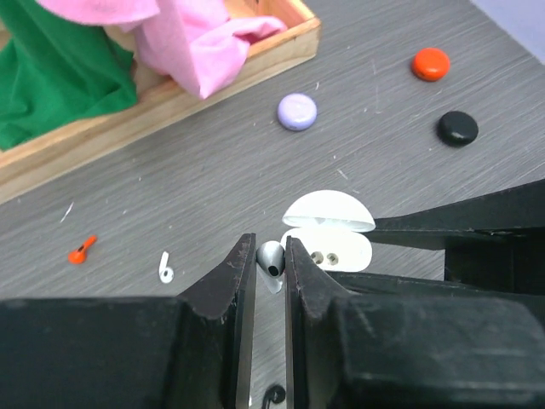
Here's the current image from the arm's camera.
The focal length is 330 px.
Which is the more faraway one, the spot at pixel <183, 216> or the spot at pixel <442, 29>?

the spot at pixel <442, 29>

From the viewpoint of this shot, is the spot at pixel <370, 25> under 94 cm away? (yes/no)

yes

In this picture, how far from the camera is the spot at pixel <501, 185>?

approx. 40.6 cm

Depth of the spot at pixel <320, 77> from the viewer?

approx. 45.7 cm

Let me know the depth of the spot at pixel <115, 187>.

approx. 37.3 cm

depth from camera for the spot at pixel <380, 67>

approx. 47.2 cm

